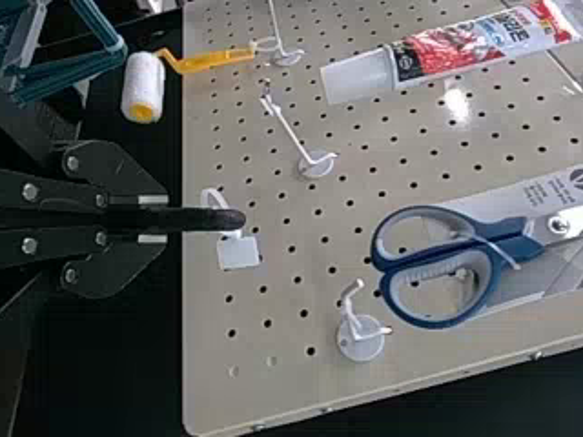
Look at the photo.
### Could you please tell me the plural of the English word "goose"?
Geese

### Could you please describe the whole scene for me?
A light-coloured pegboard with rows of small holes fills most of the view, with several white hooks attached to it. A pair of scissors with blue and grey handles, a tube with a red and white label and a small paint roller with a yellow handle can be seen around it. A dark gripper reaches in from the left, close to one of the white hooks.

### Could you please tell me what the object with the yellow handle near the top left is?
A small paint roller

### how far apart pixel (359, 84) and the bare hook at (361, 337)
Round it.
7 inches

### What's the depth to the bare hook at (361, 337)? Round it.
11 inches

### Which is farther out, pixel (359, 84) or pixel (276, 177)?
pixel (276, 177)

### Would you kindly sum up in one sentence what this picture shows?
A dark robot gripper reaches towards a white hook on a pegboard that also holds items such as scissors, a tube and a paint roller.

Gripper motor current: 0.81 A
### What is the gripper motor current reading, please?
0.81 A

